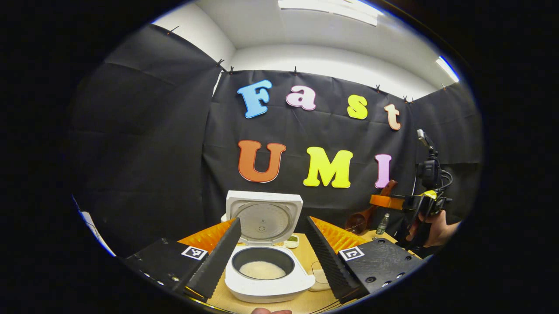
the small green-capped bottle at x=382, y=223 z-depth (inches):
21
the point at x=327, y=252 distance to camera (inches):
3
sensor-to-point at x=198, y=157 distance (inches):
31
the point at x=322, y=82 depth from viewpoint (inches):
35
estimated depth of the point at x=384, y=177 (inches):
32
